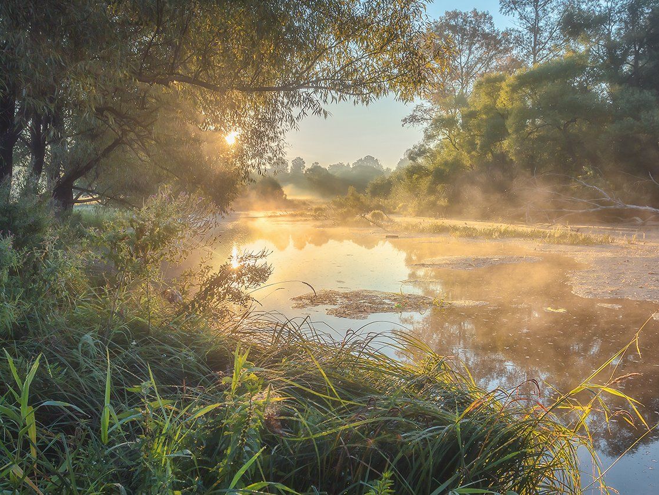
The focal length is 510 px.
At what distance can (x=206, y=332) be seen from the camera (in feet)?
10.3

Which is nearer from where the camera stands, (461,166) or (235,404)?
(235,404)

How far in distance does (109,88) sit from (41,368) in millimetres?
4537

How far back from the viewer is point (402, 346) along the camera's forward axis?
3.49 metres

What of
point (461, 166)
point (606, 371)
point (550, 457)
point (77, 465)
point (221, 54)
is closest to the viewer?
point (77, 465)

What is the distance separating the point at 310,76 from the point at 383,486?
6.47m

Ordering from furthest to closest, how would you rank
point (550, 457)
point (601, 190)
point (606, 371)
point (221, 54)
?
point (601, 190)
point (221, 54)
point (606, 371)
point (550, 457)

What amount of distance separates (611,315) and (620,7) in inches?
820

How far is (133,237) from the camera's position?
3.52 metres

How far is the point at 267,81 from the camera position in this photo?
731cm

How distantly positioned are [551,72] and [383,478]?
22.0 m

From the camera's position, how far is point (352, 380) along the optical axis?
101 inches

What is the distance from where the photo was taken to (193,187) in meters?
9.76

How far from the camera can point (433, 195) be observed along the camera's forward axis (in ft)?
85.9

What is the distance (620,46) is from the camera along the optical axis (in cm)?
2076

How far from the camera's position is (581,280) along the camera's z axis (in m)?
8.25

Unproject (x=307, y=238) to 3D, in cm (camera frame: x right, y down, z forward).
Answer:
(-72, -27, 1627)

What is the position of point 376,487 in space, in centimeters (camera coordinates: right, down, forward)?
(14, 70, 148)

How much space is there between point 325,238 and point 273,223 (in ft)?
29.8

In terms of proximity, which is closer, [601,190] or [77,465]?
[77,465]

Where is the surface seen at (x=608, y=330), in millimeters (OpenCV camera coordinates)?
(2874, 856, 5354)

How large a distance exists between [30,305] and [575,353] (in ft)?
14.2

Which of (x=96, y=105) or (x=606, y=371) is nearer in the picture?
(x=606, y=371)
